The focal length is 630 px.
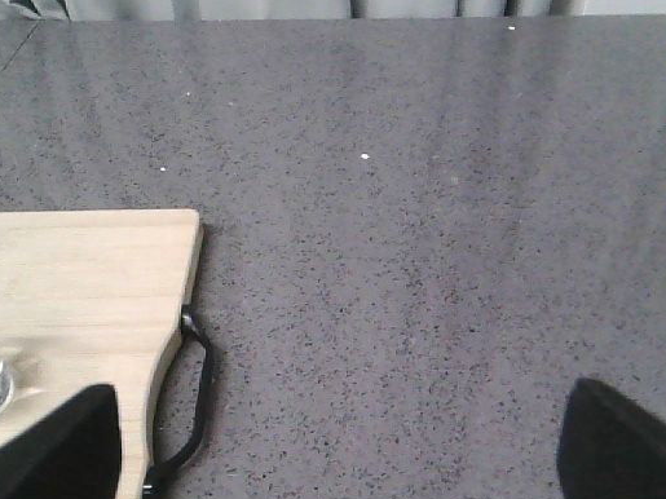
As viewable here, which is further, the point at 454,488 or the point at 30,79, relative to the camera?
the point at 30,79

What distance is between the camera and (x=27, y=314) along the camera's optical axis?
354 mm

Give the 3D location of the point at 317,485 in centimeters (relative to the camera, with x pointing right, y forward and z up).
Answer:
(-0.7, 29.6, -11.0)

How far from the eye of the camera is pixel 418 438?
1.024ft

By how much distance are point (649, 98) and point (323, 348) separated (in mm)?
377

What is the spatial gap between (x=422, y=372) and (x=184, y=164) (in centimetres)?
25.1

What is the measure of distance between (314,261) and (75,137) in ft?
0.788

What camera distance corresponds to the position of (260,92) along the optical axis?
558 mm

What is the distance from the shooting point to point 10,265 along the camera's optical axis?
383 millimetres

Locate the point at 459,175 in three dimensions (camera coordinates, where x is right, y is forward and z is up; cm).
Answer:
(9.4, 46.6, 5.5)

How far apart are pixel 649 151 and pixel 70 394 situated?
1.416ft

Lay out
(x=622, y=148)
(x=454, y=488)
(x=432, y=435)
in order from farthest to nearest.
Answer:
(x=622, y=148)
(x=432, y=435)
(x=454, y=488)

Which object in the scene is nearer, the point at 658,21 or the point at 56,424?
the point at 56,424

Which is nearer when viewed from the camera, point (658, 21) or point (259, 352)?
point (259, 352)

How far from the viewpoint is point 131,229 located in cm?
40.3

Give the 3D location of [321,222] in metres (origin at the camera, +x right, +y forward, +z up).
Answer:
(-0.008, 0.431, 0.018)

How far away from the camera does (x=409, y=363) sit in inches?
13.56

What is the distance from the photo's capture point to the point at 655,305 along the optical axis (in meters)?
0.371

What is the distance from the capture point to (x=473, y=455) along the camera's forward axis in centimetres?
30.5

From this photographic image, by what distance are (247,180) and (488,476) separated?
0.878ft

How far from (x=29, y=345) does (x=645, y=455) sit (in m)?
0.325

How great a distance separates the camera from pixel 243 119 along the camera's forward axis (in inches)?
20.69

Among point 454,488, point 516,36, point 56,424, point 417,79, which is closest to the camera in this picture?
point 56,424
